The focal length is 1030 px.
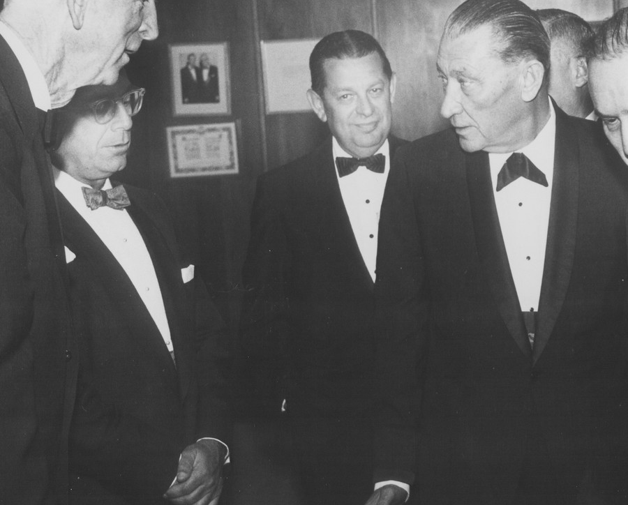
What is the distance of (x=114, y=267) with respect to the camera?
2.36m

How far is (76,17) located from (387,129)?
1.74m

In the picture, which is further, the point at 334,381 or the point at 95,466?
the point at 334,381

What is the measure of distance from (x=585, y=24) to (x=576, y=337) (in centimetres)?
168

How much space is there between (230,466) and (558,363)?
0.95m

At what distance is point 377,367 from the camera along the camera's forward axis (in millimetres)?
2698

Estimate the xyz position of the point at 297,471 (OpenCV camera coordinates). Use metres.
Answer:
(-0.05, 0.67, 3.15)

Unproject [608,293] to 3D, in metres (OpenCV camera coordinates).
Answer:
(0.71, 0.10, 2.45)

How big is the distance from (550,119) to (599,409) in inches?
29.1

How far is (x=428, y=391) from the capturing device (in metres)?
2.67

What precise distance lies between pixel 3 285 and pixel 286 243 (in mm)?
1853

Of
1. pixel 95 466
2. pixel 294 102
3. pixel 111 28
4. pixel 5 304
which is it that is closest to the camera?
pixel 5 304

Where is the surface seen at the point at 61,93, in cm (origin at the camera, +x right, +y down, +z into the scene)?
(-43, -27, 180)

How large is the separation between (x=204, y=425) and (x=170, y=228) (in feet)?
1.70

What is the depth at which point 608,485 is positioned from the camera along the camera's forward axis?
8.21 feet

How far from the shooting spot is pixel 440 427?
8.62ft

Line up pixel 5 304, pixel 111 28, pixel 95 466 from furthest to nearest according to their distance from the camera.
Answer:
pixel 95 466 → pixel 111 28 → pixel 5 304

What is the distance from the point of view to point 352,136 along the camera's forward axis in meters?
3.35

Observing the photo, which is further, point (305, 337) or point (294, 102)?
point (294, 102)

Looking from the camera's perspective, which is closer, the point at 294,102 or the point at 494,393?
the point at 494,393

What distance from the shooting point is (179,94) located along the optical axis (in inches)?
266

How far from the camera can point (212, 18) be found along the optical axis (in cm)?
668

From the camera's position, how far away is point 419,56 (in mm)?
6542
